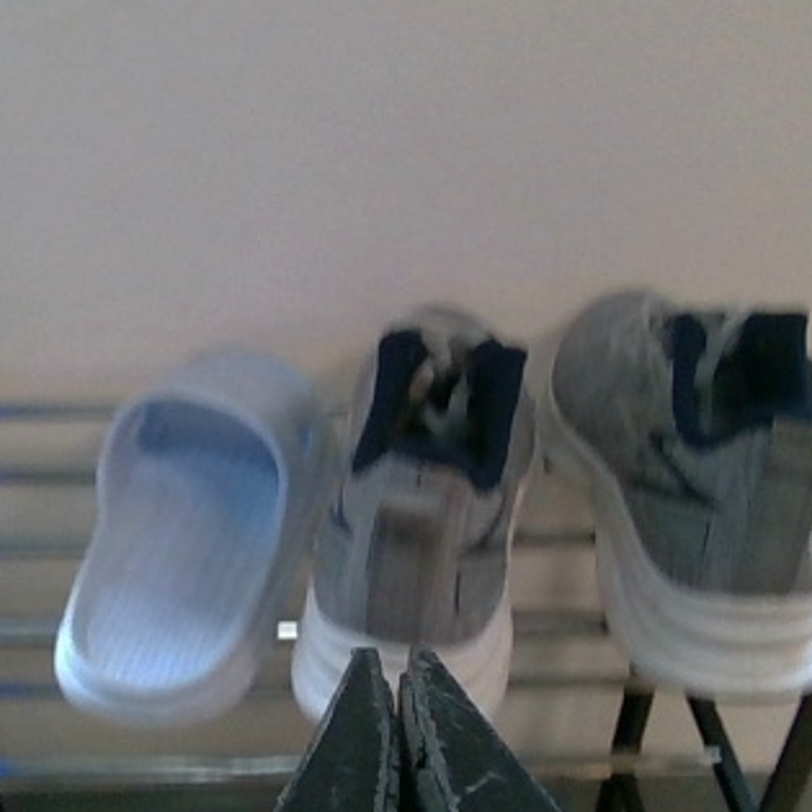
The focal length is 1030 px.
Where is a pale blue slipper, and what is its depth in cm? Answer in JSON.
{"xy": [217, 460], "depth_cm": 49.3}
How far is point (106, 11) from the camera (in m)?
0.480
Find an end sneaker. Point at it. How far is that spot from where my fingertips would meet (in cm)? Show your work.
Where the fingertips would meet: at (393, 678), depth ≈ 10.0 cm
End sneaker: at (681, 416), depth ≈ 38.1 cm
Ahead = object depth - fingertip depth = 38.1 - 10.0 = 28.1 cm
Right of the fingertips ≈ 12.9 cm
Down from the fingertips ≈ -3.4 cm
Straight-line distance = √(ahead² + right² + down²) = √(28.1² + 12.9² + (-3.4)²) = 31.1 cm
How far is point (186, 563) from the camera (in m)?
0.442
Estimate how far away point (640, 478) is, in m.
0.396
